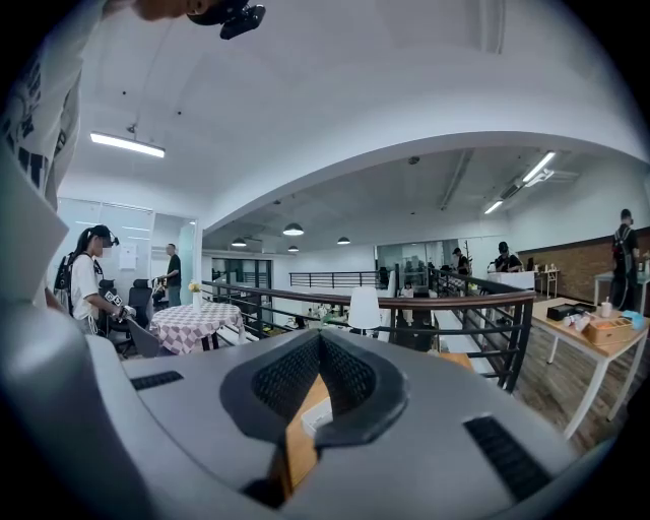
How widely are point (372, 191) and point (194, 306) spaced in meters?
4.747

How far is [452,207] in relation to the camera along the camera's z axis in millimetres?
4455

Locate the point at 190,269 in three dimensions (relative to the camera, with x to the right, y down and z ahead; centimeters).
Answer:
(-297.4, 28.9, 281.7)

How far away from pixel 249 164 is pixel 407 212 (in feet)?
17.580

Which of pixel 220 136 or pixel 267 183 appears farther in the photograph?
pixel 220 136

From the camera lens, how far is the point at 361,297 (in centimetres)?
69.2

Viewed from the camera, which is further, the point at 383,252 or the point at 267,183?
the point at 383,252

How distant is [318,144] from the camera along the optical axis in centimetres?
137.0

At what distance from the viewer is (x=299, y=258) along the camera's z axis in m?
7.252

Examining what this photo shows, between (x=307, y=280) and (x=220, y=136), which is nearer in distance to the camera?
(x=220, y=136)

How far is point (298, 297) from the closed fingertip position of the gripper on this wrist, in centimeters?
142.0

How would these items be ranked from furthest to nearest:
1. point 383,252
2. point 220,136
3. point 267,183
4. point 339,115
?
1. point 383,252
2. point 220,136
3. point 267,183
4. point 339,115

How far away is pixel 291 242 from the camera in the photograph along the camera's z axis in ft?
23.305

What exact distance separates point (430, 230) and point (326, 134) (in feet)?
16.999

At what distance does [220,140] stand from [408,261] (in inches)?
263.14

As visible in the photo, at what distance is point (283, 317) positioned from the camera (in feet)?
20.846

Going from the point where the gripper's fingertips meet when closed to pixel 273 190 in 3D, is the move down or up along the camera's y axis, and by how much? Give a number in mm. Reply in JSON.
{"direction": "up", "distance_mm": 832}

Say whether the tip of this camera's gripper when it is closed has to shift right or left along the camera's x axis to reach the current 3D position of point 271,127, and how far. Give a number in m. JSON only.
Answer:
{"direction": "left", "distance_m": 0.782}

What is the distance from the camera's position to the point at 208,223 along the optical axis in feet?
9.214

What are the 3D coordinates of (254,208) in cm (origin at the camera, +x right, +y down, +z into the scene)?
(-101.7, -71.6, 211.8)

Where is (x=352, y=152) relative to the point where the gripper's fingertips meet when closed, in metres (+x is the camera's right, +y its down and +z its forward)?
(0.265, -0.944, 1.050)

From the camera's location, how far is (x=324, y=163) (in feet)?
4.286

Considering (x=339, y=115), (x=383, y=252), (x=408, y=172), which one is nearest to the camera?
(x=339, y=115)

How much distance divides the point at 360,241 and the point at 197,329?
5719 millimetres

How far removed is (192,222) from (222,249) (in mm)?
2826

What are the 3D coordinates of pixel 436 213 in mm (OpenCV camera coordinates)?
(4123, -1567, 4739)

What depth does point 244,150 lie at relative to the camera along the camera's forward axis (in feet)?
7.438
